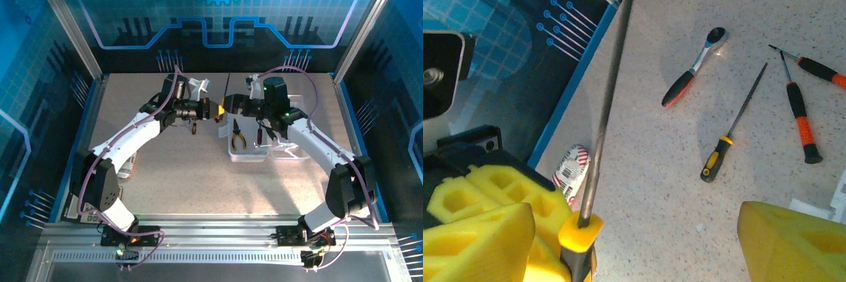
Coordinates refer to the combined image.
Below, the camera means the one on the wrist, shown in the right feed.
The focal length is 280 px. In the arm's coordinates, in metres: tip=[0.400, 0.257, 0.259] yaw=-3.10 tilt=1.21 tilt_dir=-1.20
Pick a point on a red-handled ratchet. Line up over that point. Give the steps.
Red-handled ratchet: at (695, 69)
Spot straight below the gripper: (821, 276)
Error right in the picture: about -0.069 m
Error up in the picture: about 0.285 m
Picture right, in the arm's axes = (cos(yaw), sin(yaw)) = (cos(-3.10), sin(-3.10)) = (-0.999, -0.042)
Picture up, in the arm's axes = (-sin(yaw), cos(yaw)) = (0.042, -0.999)
Move = error right * picture right + error up * picture up = -0.069 * (-0.999, -0.042) + 0.285 * (0.042, -0.999) = (0.081, -0.282) m
Goal = tip + move = (0.400, 0.257) + (0.081, -0.282) = (0.481, -0.025) m
Length of the move = sqrt(0.081^2 + (-0.282)^2) = 0.293 m
Lined up to begin with (within 0.02 m)? 0.293 >= 0.02, so no
